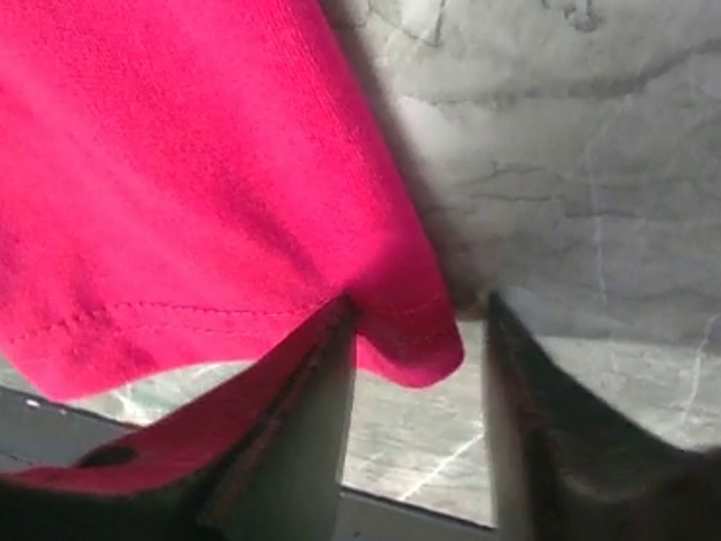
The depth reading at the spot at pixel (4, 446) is 358 mm.
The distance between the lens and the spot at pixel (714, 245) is 113 mm.
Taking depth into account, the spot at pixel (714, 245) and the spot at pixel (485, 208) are 37 mm apart.
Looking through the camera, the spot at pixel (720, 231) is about 110 mm away.
